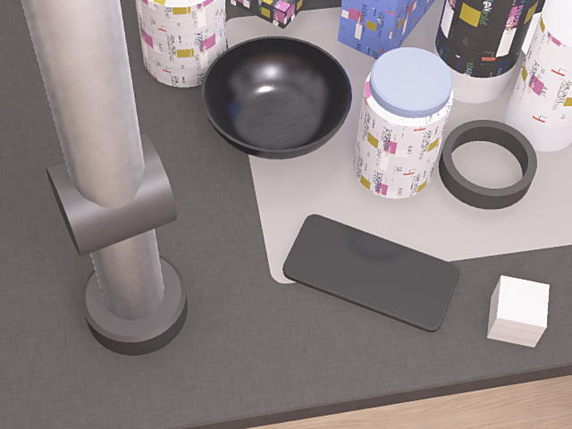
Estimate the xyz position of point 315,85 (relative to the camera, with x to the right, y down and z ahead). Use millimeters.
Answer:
(31, -134, 979)

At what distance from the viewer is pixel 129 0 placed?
41.76 inches

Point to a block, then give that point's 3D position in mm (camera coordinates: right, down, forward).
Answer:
(518, 311), at (202, 84, 815)

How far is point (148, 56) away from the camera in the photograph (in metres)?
0.971

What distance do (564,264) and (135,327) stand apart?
405 millimetres

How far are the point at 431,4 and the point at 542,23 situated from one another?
23.2 cm

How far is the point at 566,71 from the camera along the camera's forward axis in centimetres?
86.4

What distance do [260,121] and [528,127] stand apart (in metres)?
0.271

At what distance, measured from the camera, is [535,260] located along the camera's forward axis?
89.3 centimetres

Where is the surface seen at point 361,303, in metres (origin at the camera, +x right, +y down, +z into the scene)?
(0.069, 0.081, 0.854)

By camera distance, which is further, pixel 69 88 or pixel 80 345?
pixel 80 345

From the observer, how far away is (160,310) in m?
0.812

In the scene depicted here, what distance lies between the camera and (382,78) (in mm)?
826

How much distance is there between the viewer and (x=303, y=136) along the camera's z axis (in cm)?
95.8

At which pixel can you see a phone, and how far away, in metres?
(372,273), 0.870 metres

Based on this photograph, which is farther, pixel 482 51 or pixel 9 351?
pixel 482 51

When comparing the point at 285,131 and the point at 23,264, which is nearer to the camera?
the point at 23,264

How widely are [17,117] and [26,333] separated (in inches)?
9.75

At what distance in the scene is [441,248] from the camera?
2.940 ft

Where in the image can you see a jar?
(402,121)
